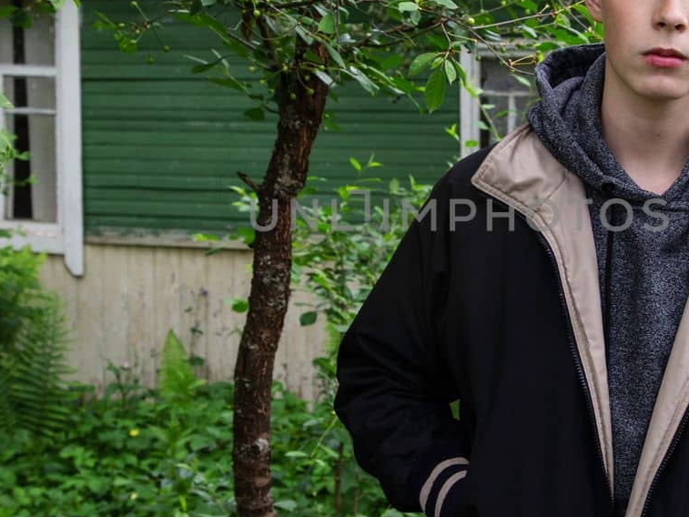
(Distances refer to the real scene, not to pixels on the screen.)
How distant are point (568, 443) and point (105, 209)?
6.57 metres

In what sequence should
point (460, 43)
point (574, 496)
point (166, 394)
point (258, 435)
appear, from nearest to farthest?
1. point (574, 496)
2. point (460, 43)
3. point (258, 435)
4. point (166, 394)

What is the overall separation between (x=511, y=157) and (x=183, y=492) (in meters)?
1.84

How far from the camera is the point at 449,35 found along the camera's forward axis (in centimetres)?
231

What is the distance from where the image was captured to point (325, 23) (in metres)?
2.11

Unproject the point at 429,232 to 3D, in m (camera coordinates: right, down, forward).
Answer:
(0.15, -0.05, 1.81)

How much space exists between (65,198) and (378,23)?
209 inches

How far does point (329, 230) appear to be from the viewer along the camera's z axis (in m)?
3.58

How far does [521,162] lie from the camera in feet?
5.64

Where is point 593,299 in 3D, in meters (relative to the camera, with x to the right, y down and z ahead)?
(0.39, 0.07, 1.60)

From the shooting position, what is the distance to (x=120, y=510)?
18.4 ft

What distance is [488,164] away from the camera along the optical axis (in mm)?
1746

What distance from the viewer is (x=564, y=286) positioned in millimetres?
1618

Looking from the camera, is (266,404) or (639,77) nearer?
(639,77)

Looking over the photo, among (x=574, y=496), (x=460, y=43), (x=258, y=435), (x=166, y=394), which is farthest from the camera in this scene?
(x=166, y=394)

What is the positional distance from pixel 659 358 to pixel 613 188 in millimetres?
288

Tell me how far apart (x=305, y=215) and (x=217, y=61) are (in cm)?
121

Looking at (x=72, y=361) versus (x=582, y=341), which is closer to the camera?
(x=582, y=341)

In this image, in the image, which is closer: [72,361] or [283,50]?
[283,50]

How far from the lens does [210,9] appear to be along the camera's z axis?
2219 millimetres

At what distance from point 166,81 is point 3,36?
1.59m

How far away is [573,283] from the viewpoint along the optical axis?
162 cm

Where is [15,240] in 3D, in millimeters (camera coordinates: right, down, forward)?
(-2447, -143, 8027)
